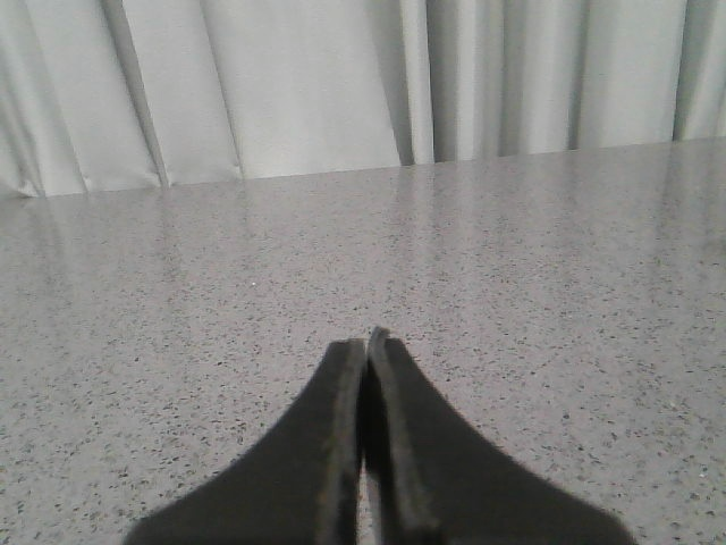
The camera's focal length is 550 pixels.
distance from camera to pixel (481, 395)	10.2 inches
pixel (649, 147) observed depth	27.5 inches
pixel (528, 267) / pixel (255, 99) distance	16.0 inches
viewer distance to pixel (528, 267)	15.3 inches
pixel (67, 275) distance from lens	17.0 inches
